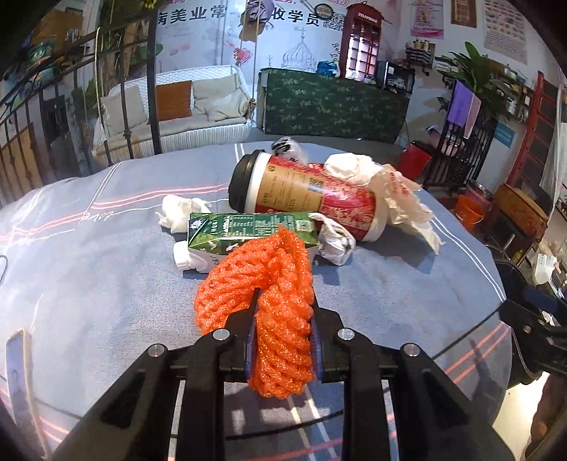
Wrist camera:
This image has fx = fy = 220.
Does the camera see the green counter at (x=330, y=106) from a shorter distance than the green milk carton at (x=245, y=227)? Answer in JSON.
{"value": false}
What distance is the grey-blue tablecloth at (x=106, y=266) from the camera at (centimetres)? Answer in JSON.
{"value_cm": 18.9}
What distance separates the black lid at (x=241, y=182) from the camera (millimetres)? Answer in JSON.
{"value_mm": 227}
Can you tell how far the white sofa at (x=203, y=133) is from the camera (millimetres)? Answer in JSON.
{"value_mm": 1137}
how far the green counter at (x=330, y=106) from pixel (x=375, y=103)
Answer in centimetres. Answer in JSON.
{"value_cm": 63.3}
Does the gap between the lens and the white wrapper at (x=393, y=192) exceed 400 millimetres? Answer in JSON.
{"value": false}
